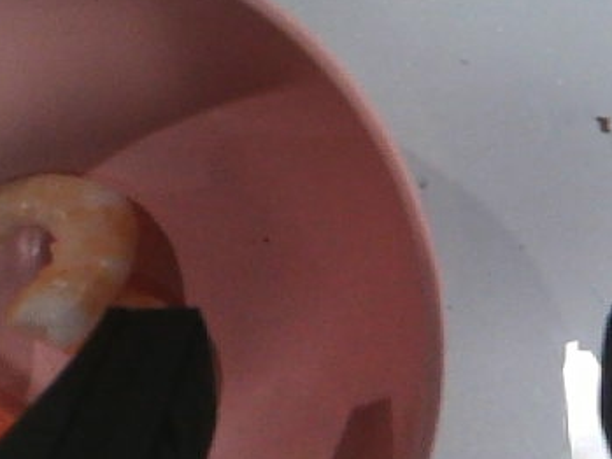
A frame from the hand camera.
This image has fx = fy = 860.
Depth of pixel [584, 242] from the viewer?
193 millimetres
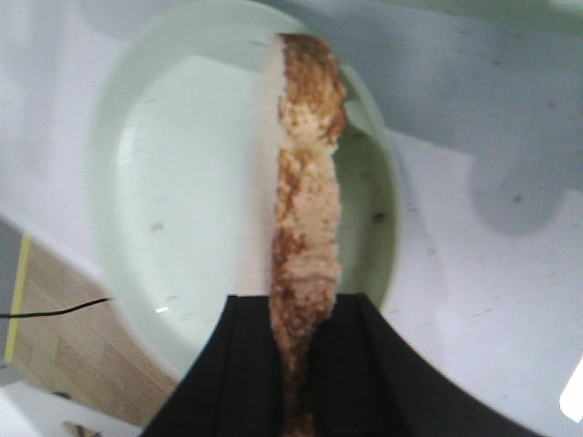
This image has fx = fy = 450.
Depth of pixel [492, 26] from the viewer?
158 millimetres
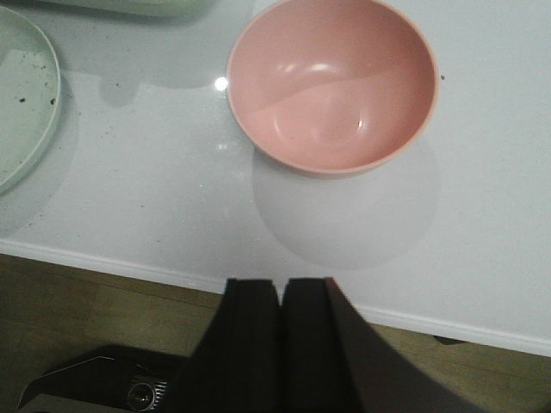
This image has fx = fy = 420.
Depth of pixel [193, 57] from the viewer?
352 millimetres
